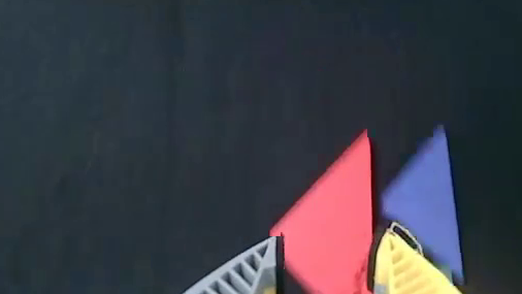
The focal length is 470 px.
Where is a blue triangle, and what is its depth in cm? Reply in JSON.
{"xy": [426, 198], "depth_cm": 21.6}
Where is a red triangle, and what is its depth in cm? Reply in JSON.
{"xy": [333, 227], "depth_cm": 21.7}
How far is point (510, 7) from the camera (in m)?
0.233
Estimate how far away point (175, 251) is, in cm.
21.9
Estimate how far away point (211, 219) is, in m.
0.221
